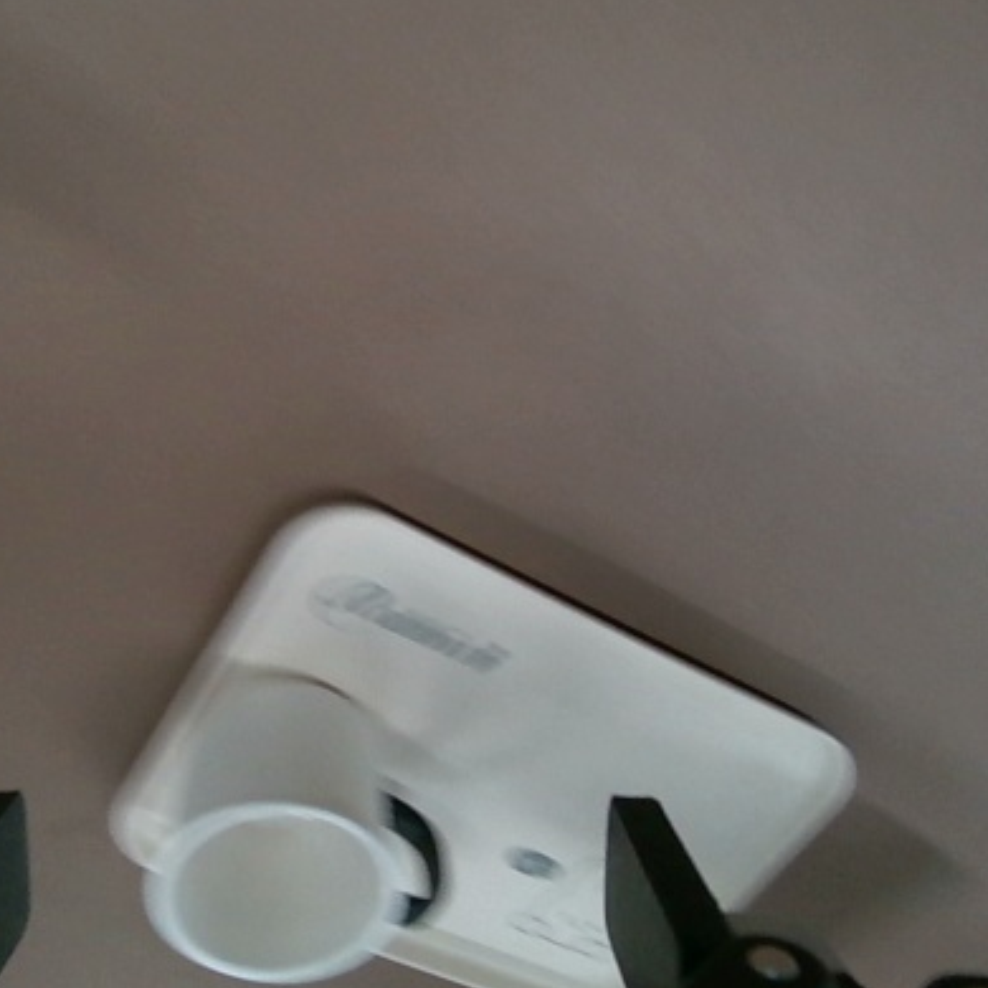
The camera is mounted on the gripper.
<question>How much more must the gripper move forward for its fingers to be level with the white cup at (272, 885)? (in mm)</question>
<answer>245mm.</answer>
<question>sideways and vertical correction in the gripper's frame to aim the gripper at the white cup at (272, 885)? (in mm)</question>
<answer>Left 35mm, down 135mm.</answer>
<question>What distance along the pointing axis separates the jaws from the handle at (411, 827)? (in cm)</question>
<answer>30.0cm.</answer>
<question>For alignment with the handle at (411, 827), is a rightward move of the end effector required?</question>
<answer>Yes.</answer>
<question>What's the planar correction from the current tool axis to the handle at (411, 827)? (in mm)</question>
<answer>Right 26mm, down 134mm.</answer>
